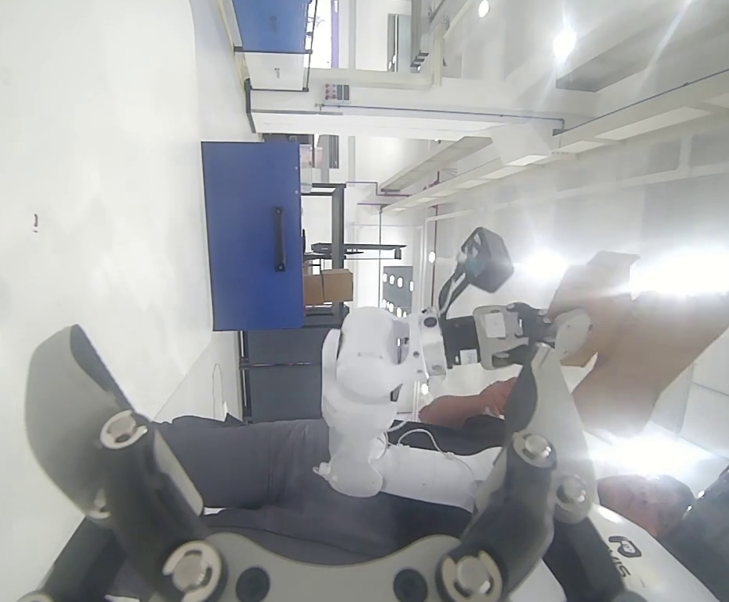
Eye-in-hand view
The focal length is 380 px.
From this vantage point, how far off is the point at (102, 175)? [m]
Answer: ~0.308 m
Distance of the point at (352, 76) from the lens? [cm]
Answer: ~558.2 cm
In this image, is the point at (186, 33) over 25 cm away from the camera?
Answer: yes
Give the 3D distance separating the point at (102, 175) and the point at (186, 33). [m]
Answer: ~0.440 m
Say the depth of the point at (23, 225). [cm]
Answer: ~20.3 cm
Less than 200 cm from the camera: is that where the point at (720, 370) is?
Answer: no
